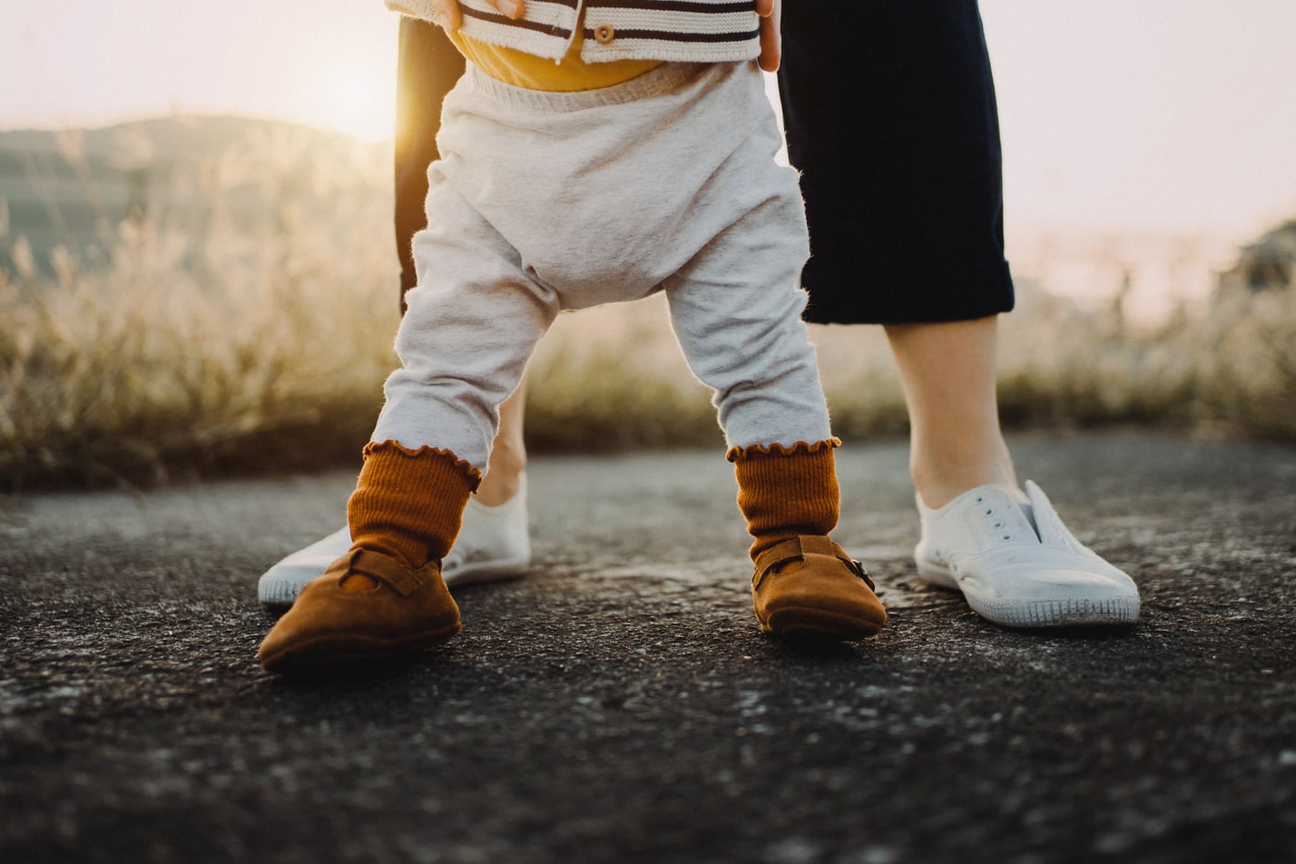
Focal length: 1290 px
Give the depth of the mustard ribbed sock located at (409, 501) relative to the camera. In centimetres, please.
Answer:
67.4 centimetres.
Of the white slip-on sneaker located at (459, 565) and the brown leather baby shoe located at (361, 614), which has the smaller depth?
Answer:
The brown leather baby shoe.
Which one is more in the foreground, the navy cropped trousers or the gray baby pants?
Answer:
The gray baby pants.
